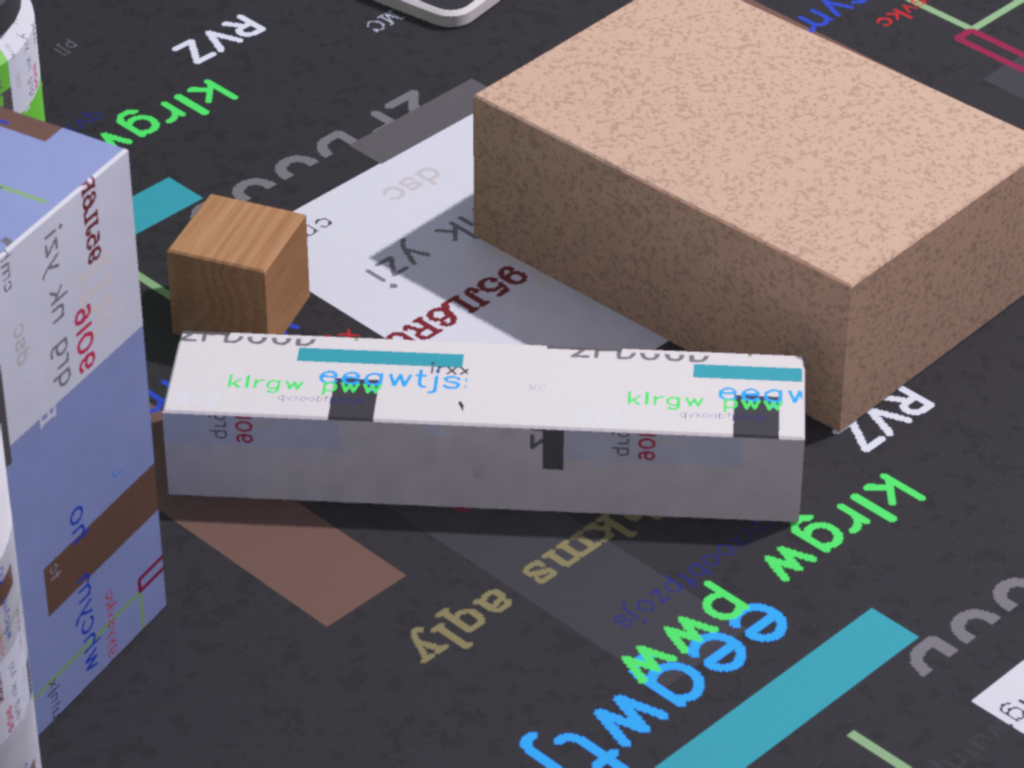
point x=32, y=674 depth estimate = 101.5 cm.
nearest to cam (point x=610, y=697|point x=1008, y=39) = Point x=610, y=697.
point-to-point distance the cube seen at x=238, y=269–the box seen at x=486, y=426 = 12.2 cm.
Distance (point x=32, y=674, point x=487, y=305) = 26.0 cm.
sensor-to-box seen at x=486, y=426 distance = 109.4 cm.
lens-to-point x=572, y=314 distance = 120.1 cm.
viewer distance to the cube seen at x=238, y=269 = 116.2 cm.
